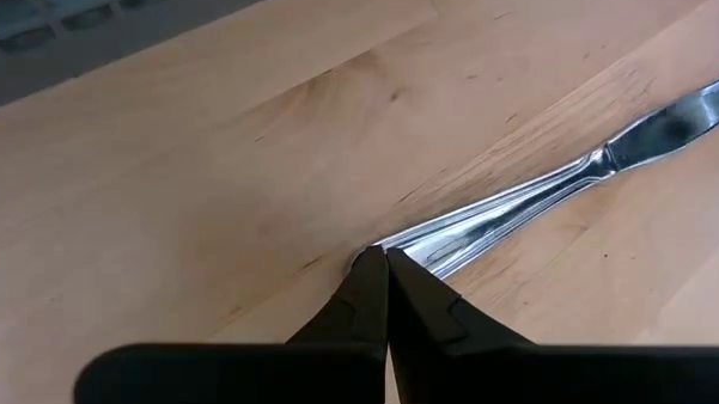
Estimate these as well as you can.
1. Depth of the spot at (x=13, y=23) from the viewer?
7.7 centimeters
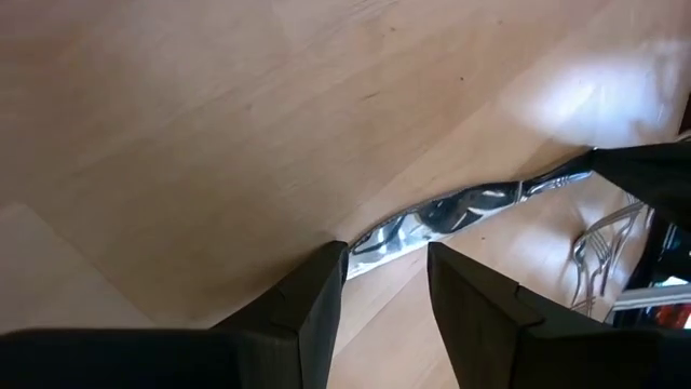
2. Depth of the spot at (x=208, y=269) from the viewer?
8.4 centimeters
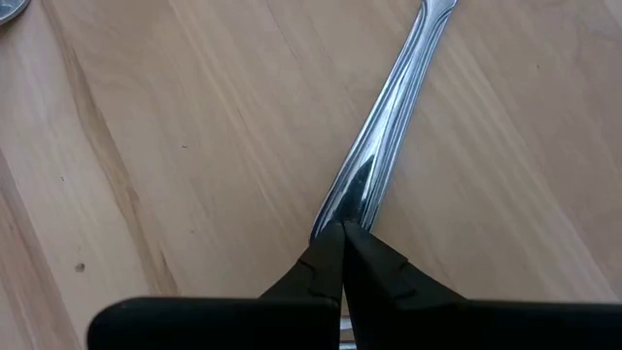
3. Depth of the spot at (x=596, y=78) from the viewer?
10.5 centimeters
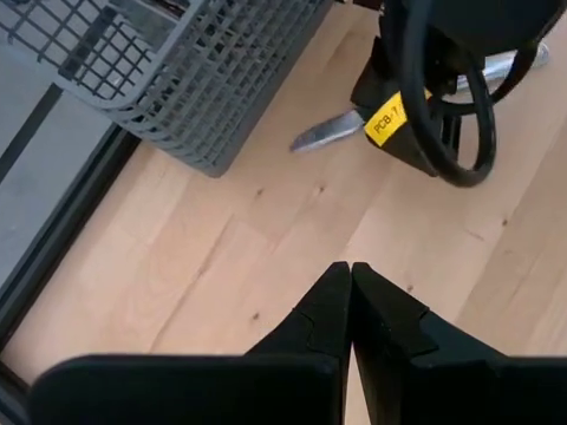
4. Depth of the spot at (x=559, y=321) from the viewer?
24.1 centimeters
